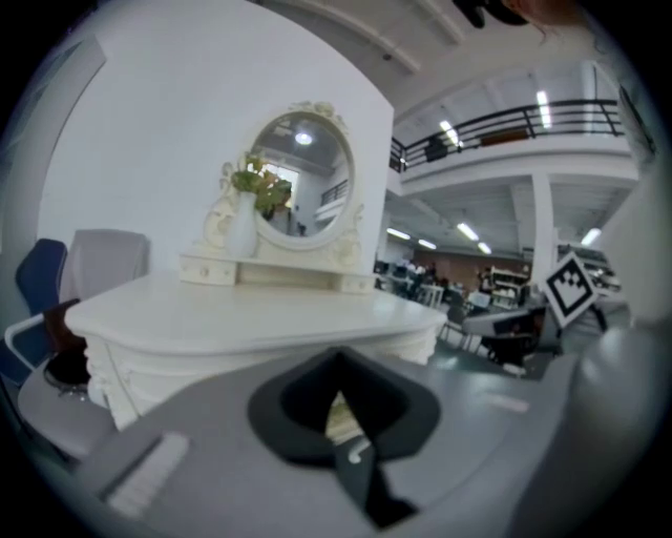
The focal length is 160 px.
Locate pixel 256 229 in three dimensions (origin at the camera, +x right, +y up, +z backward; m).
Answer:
(-0.254, 0.131, -0.469)

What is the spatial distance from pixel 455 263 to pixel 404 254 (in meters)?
2.202

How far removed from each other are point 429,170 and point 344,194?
2567mm

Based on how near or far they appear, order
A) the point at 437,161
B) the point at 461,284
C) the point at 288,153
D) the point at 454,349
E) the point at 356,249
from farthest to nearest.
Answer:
the point at 461,284 → the point at 437,161 → the point at 454,349 → the point at 356,249 → the point at 288,153

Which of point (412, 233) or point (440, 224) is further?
point (412, 233)

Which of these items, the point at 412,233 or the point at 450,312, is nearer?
the point at 450,312

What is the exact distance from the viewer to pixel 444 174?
202.7 cm

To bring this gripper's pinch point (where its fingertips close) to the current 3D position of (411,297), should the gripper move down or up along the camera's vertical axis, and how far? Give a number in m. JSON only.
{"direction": "down", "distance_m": 0.914}

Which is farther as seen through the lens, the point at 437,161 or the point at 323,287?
the point at 437,161

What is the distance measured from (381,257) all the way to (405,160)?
2.630 meters

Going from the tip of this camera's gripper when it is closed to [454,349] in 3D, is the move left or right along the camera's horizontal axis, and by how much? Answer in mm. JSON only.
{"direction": "right", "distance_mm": 1620}

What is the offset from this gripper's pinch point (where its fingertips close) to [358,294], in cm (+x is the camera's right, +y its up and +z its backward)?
(8.6, -4.8, -53.8)

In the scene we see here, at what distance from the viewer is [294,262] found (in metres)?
0.562

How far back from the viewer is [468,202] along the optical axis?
2.599 m

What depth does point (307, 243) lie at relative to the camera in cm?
58.5

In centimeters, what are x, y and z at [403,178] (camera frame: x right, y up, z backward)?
(130.2, 177.9, -266.5)

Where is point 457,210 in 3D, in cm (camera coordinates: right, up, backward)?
(291.7, 144.1, -314.2)

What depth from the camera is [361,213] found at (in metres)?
0.668

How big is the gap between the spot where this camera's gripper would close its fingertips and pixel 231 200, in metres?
0.511

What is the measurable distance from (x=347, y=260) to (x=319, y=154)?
441 mm

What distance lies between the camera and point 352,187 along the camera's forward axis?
0.632 metres

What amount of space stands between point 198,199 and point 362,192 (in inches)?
24.51

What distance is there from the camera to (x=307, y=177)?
21.08 inches

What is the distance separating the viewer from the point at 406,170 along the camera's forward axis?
260.0cm

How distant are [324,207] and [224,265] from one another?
0.413m

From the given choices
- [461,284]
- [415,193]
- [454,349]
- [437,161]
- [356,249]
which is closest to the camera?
[356,249]

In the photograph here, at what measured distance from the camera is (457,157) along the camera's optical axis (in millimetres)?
1732
